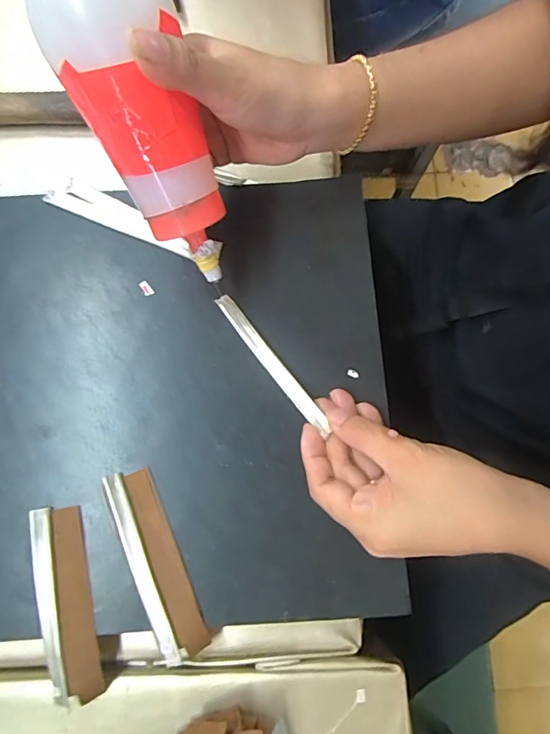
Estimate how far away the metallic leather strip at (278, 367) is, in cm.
30.3
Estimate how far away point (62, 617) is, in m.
0.281
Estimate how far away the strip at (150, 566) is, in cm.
28.7
